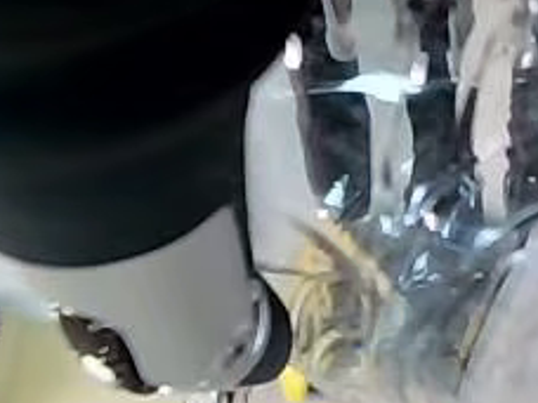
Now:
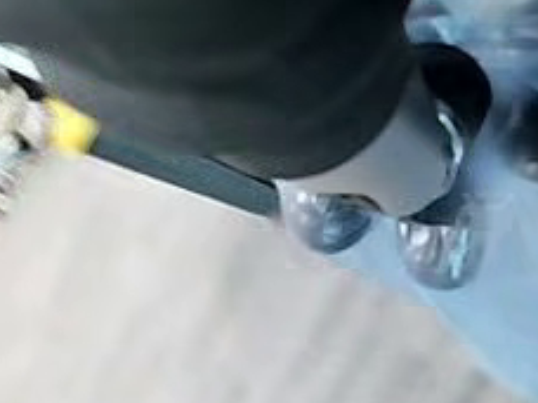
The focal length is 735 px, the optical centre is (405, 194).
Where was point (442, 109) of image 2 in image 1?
moved
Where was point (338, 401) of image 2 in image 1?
out of view
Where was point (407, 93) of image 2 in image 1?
on the gripper
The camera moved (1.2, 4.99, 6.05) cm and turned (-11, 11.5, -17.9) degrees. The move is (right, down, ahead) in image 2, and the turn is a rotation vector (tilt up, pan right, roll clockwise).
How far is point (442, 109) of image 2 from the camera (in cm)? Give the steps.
Same point in image 1: it moved, so can't triangulate
Depth ≈ 9.3 cm
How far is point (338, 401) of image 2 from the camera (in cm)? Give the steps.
Same point in image 1: out of view, so can't triangulate
Depth ≈ 93.2 cm
